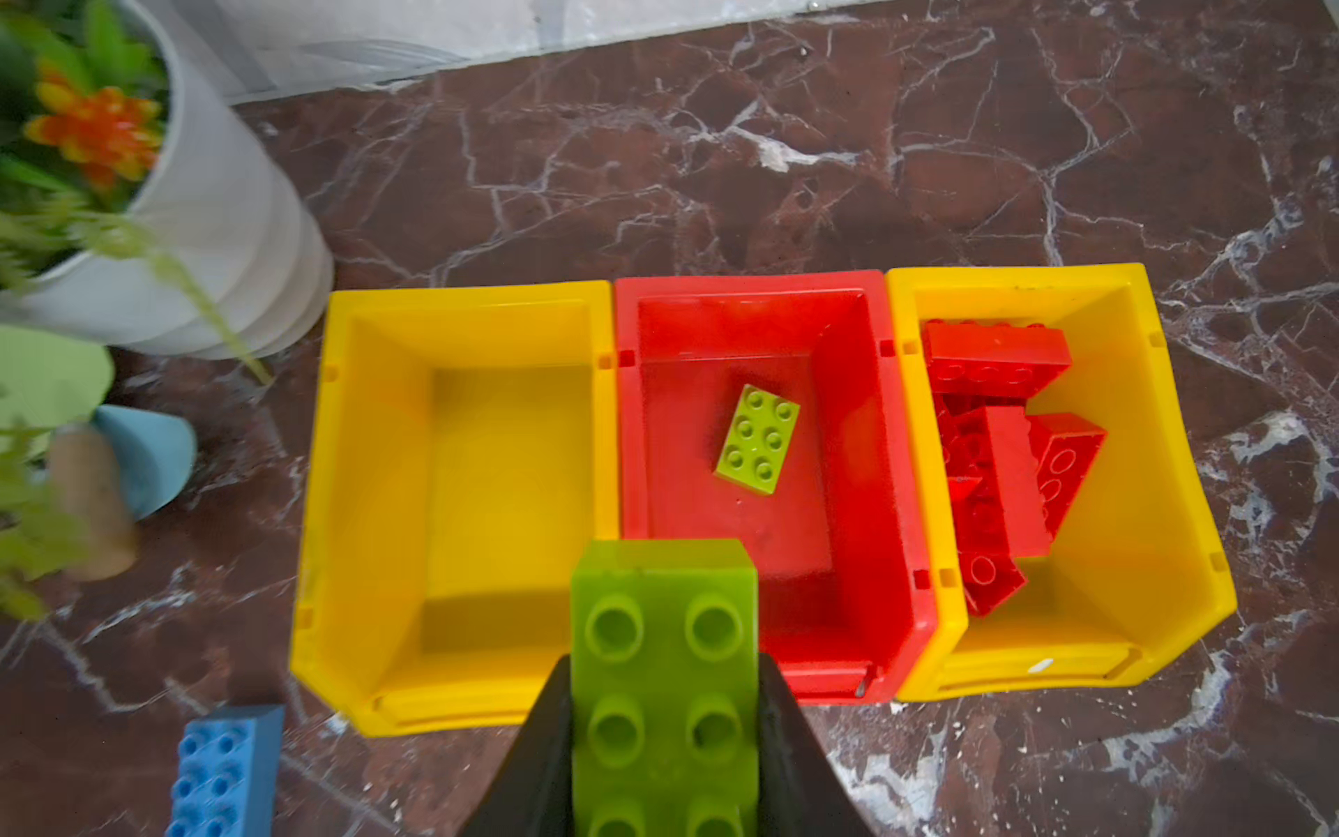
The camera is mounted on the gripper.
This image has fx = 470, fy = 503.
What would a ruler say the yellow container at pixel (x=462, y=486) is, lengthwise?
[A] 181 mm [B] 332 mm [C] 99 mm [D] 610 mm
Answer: A
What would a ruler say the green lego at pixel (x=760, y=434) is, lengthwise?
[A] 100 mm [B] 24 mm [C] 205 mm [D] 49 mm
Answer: D
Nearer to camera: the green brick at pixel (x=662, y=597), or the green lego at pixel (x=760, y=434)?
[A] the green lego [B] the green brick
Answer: B
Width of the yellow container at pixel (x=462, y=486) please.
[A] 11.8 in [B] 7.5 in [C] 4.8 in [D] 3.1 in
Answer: C
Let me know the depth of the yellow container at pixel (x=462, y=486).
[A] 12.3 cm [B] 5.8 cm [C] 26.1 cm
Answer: C
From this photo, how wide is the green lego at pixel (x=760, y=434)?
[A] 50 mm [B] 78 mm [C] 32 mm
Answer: C
